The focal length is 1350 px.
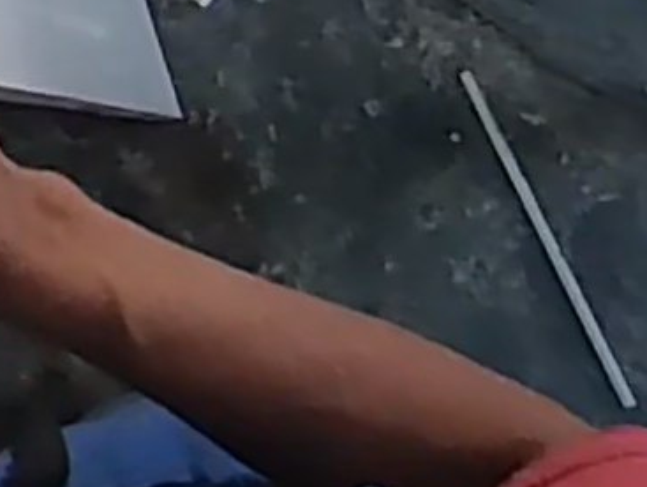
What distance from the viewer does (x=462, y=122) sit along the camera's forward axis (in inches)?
58.76

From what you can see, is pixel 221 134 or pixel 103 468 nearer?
pixel 103 468

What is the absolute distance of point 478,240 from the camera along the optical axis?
149.7 centimetres

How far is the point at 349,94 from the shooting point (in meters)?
1.478

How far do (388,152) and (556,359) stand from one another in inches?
11.66

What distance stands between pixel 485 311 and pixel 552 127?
0.216 m

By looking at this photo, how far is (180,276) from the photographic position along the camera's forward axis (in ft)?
1.603

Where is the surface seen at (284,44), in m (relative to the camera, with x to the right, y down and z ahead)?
(-0.042, -0.217, 1.476)

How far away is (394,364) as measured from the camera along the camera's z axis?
50.8 cm

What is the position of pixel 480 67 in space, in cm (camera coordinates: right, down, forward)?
(17.4, -19.4, 148.7)

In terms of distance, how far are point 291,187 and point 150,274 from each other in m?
0.997

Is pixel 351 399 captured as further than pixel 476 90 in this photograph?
No

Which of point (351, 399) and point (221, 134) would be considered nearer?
point (351, 399)

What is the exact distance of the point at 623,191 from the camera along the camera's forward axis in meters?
1.484

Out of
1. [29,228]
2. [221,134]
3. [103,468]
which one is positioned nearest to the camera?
[29,228]

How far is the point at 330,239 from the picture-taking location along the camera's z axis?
4.846 feet

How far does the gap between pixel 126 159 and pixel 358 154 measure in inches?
9.89

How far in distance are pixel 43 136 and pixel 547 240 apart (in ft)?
1.856

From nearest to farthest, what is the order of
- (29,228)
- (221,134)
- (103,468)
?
(29,228) < (103,468) < (221,134)

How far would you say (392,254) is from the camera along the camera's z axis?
1.487m

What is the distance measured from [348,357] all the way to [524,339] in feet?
3.359

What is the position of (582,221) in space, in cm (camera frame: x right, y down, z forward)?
(28.9, -2.4, 149.9)

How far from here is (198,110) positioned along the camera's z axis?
4.887 ft
